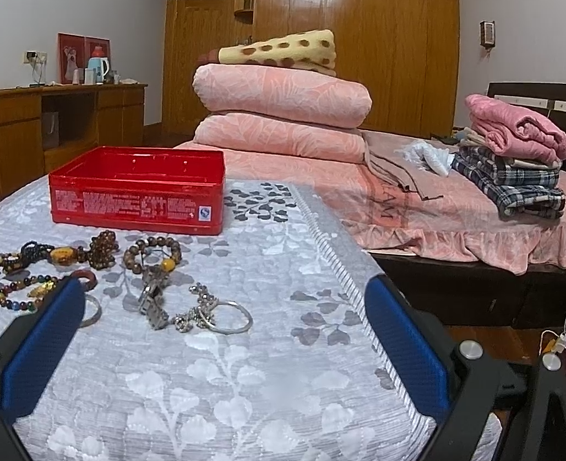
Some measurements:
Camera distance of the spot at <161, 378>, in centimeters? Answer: Roughly 21.0 cm from the viewpoint.
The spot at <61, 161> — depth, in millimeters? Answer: 1841 mm, roughly.
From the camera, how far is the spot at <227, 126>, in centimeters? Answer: It's about 116.9 cm away.
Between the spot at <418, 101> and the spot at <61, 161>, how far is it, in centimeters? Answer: Estimated: 341.9 cm.
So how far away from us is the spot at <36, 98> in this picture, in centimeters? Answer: Estimated at 149.8 cm.
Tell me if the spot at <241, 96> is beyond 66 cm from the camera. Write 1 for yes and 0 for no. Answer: 1
